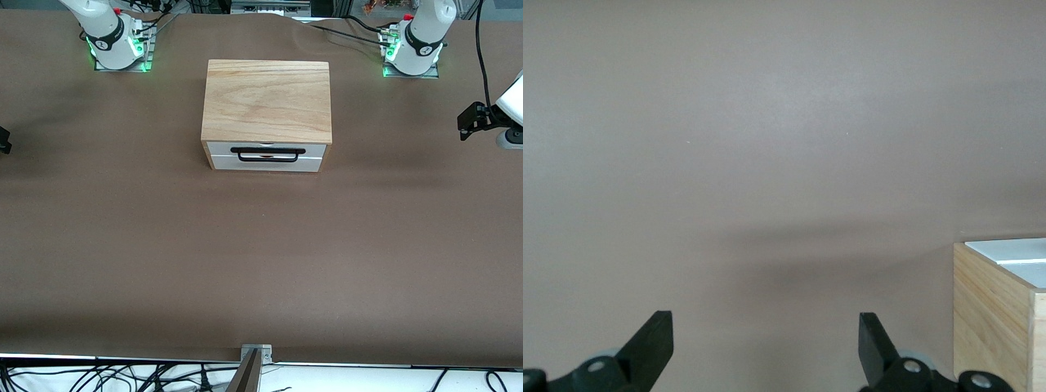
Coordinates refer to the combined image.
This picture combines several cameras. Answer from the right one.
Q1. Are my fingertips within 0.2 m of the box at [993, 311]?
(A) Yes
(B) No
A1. B

